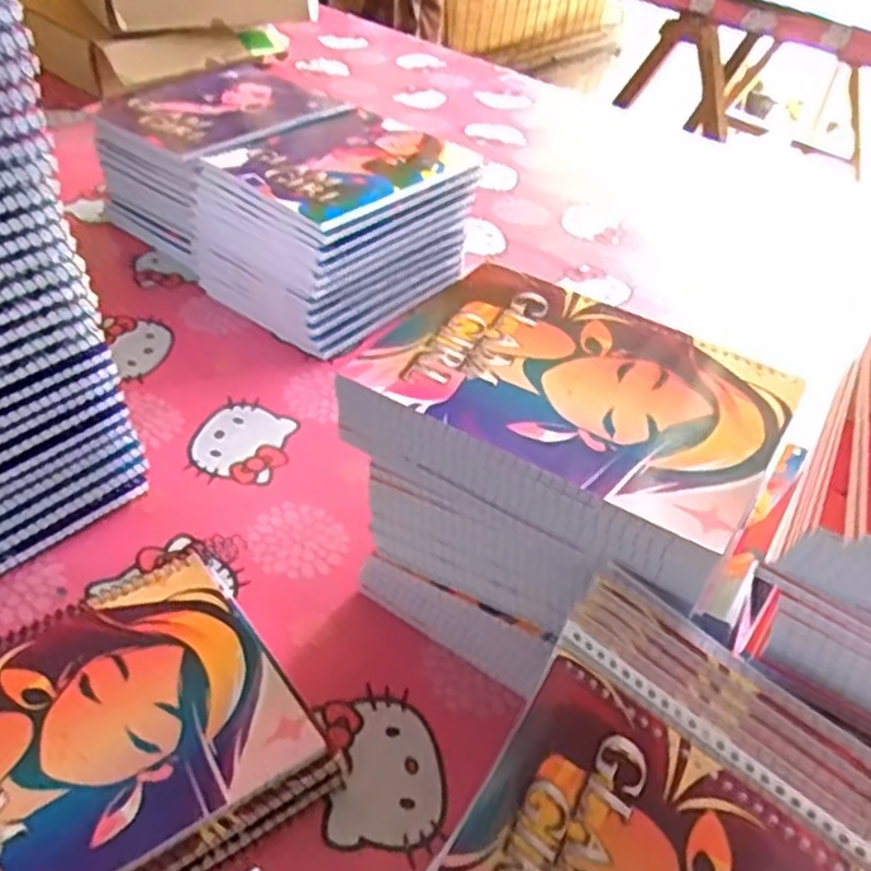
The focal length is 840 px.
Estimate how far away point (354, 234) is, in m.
0.694
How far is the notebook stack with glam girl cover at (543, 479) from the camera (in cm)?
48.2
